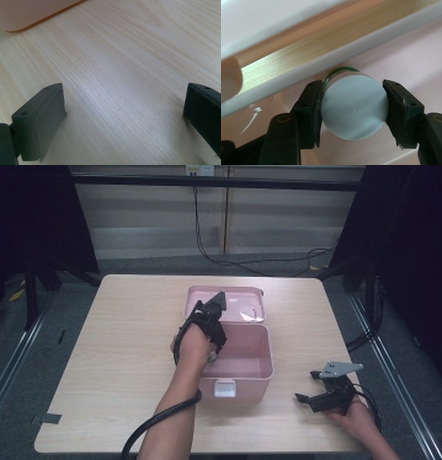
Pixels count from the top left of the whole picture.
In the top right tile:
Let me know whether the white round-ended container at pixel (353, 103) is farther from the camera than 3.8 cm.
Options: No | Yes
Yes
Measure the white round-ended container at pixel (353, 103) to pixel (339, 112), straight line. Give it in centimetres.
1.0 cm
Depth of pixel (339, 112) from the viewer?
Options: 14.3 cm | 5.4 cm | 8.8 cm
8.8 cm
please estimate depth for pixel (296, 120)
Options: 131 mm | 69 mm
69 mm
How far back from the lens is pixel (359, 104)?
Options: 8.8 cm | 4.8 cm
8.8 cm
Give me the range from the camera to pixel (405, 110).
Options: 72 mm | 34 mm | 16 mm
72 mm
